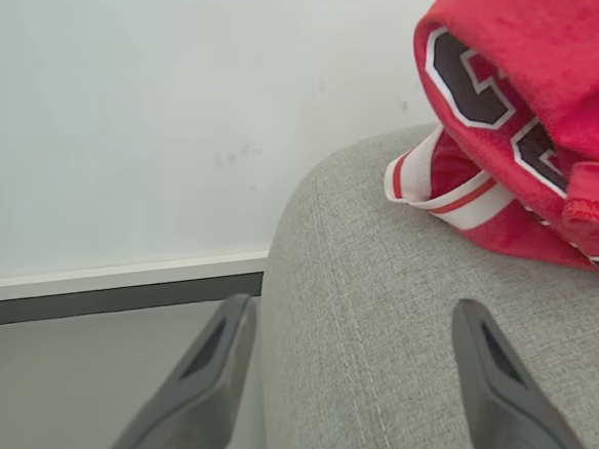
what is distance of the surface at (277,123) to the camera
22 inches

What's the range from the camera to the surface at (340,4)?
20 inches

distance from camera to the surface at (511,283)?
7 inches

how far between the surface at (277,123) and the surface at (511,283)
16 inches

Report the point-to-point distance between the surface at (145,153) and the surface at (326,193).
13 inches

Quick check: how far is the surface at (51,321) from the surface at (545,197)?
26 inches

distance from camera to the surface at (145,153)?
22 inches

